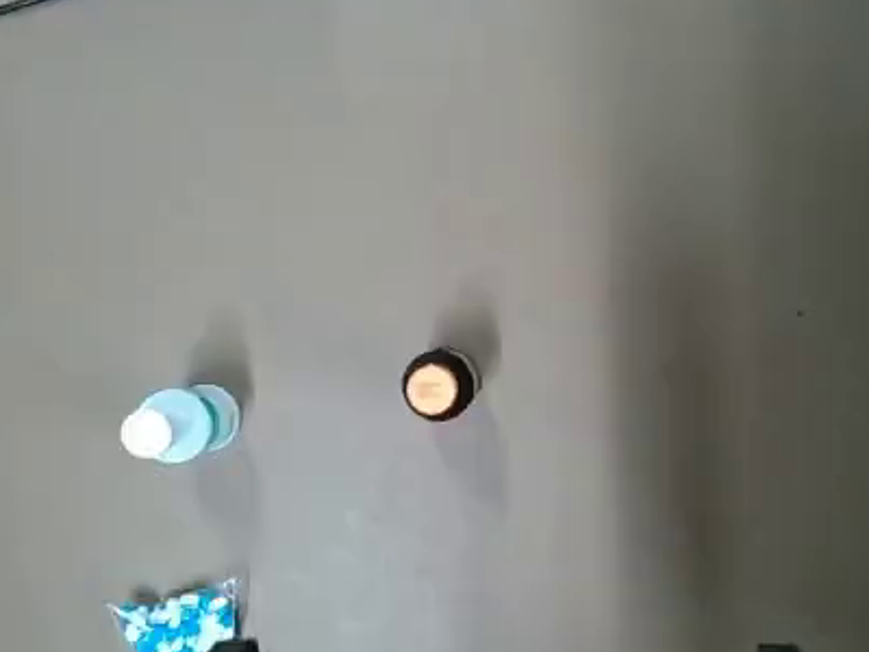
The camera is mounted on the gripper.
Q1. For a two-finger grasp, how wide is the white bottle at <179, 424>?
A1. A gripper closing on the white bottle at <179, 424> needs an opening of about 4 cm.

